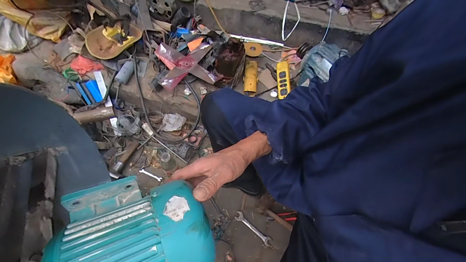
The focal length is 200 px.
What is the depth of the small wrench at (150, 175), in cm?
92.7
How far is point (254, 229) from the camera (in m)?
0.823
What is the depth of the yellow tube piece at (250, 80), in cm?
95.7
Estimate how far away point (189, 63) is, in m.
0.923
